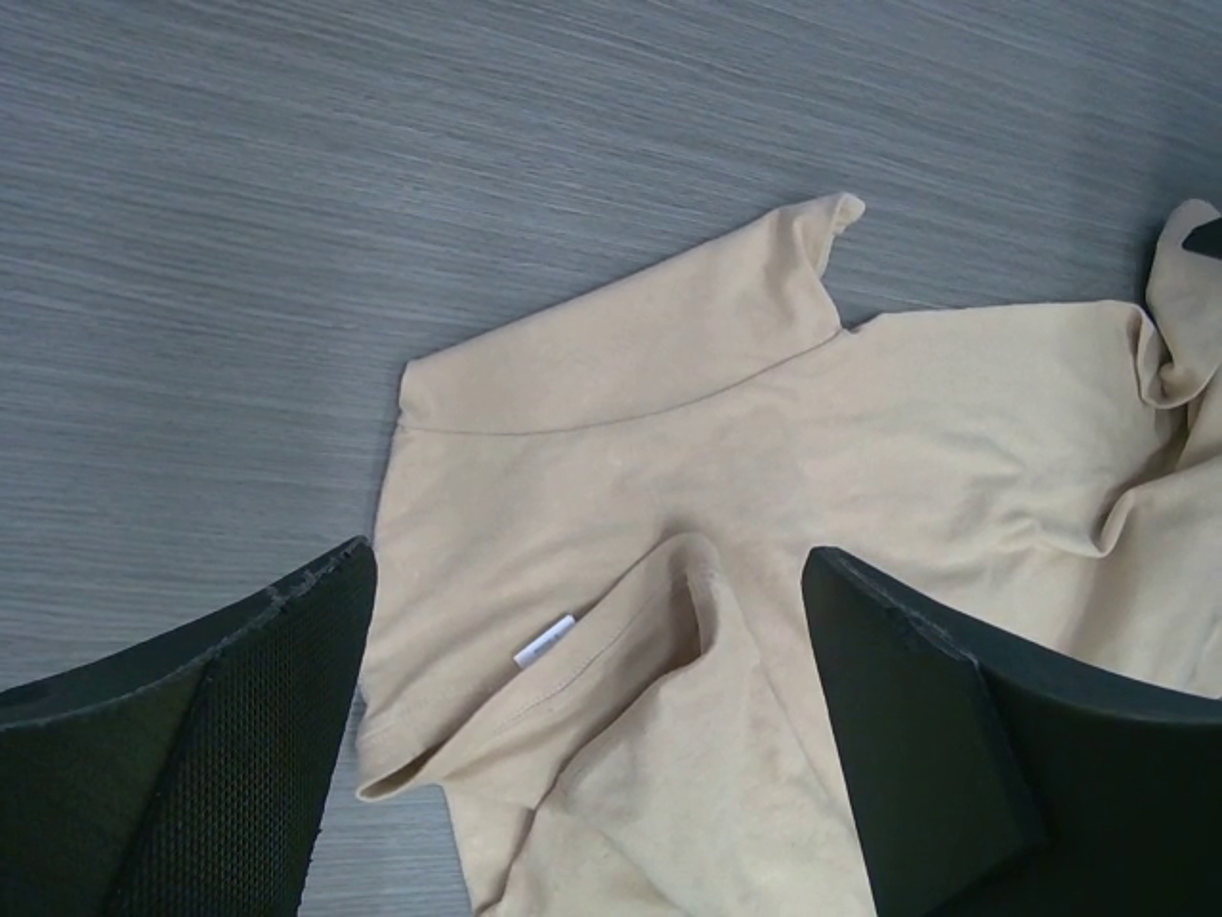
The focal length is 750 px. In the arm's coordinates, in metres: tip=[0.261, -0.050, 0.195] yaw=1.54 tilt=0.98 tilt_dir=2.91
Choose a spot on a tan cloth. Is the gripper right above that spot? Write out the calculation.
Tan cloth: pixel (631, 463)
Spot straight below the gripper: (478, 533)
Offset right in the picture ≈ 0.068 m
Offset up in the picture ≈ 0.031 m
Picture right, in the arm's axes = (cos(yaw), sin(yaw)) = (cos(1.54), sin(1.54)) = (0.031, 1.000)
Picture up, in the arm's axes = (-sin(yaw), cos(yaw)) = (-1.000, 0.031)
Move = offset right × picture right + offset up × picture up = 0.068 × (0.031, 1.000) + 0.031 × (-1.000, 0.031) = (-0.029, 0.069) m
New position = tip + move = (0.261, -0.050) + (-0.029, 0.069) = (0.232, 0.019) m
Distance to move = √((-0.029)² + 0.069²) = 0.075 m
Lined up (within 0.02 m)? 0.075 ≥ 0.02, so no
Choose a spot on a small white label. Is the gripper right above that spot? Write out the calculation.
Small white label: pixel (548, 639)
Spot straight below the gripper: (478, 533)
Offset right in the picture ≈ 0.031 m
Offset up in the picture ≈ -0.047 m
Picture right, in the arm's axes = (cos(yaw), sin(yaw)) = (cos(1.54), sin(1.54)) = (0.031, 1.000)
Picture up, in the arm's axes = (-sin(yaw), cos(yaw)) = (-1.000, 0.031)
Move = offset right × picture right + offset up × picture up = 0.031 × (0.031, 1.000) + (-0.047) × (-1.000, 0.031) = (0.048, 0.030) m
New position = tip + move = (0.261, -0.050) + (0.048, 0.030) = (0.309, -0.020) m
Distance to move = √(0.048² + 0.030²) = 0.057 m
Lined up (within 0.02 m)? 0.057 ≥ 0.02, so no
